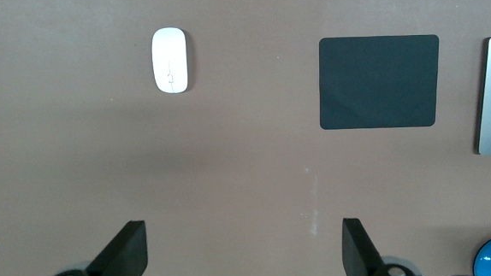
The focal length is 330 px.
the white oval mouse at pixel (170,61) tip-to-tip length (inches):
4.5
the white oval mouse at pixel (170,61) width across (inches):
2.4
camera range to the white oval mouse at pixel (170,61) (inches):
22.7
